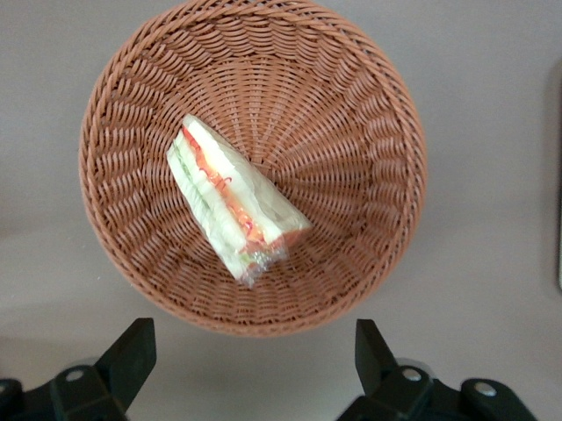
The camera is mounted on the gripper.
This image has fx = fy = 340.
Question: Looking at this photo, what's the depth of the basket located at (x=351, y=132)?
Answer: 31.2 cm

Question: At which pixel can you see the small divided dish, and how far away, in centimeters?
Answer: The camera can't see the small divided dish from here.

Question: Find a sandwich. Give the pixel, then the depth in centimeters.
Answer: (x=234, y=205), 23.9 cm

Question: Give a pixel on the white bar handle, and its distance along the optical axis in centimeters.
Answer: I don't see a white bar handle.

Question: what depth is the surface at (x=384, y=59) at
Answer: 25.7 cm

